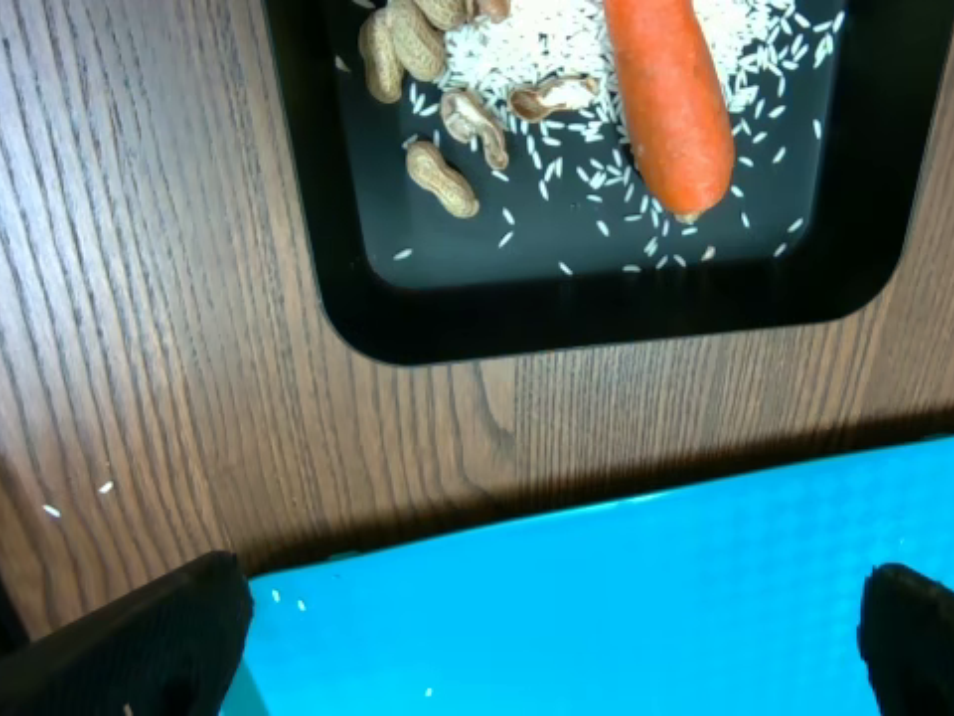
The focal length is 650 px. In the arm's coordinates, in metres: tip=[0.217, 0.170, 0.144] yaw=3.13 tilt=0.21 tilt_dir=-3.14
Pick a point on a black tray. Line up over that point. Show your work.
Black tray: at (481, 301)
Where the gripper would land: (467, 271)
Error right in the picture ≈ 0.005 m
Error up in the picture ≈ -0.010 m
Picture right, in the arm's axes = (cos(yaw), sin(yaw)) = (cos(3.13), sin(3.13)) = (-1.000, 0.012)
Picture up, in the arm's axes = (-sin(yaw), cos(yaw)) = (-0.012, -1.000)
Move = error right * picture right + error up * picture up = 0.005 * (-1.000, 0.012) + (-0.010) * (-0.012, -1.000) = (-0.005, 0.010) m
Target = tip + move = (0.217, 0.170) + (-0.005, 0.010) = (0.212, 0.180) m
Length of the move = sqrt((-0.005)^2 + 0.010^2) = 0.011 m
Lined up to begin with (within 0.02 m)? 0.011 < 0.02, so yes
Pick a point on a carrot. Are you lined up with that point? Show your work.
Carrot: at (670, 90)
Where the gripper would land: (467, 271)
Error right in the picture ≈ 0.059 m
Error up in the picture ≈ 0.061 m
Picture right, in the arm's axes = (cos(yaw), sin(yaw)) = (cos(3.13), sin(3.13)) = (-1.000, 0.012)
Picture up, in the arm's axes = (-sin(yaw), cos(yaw)) = (-0.012, -1.000)
Move = error right * picture right + error up * picture up = 0.059 * (-1.000, 0.012) + 0.061 * (-0.012, -1.000) = (-0.060, -0.060) m
Target = tip + move = (0.217, 0.170) + (-0.060, -0.060) = (0.157, 0.110) m
Length of the move = sqrt((-0.060)^2 + (-0.060)^2) = 0.085 m
Lined up (within 0.02 m)? 0.085 >= 0.02, so no
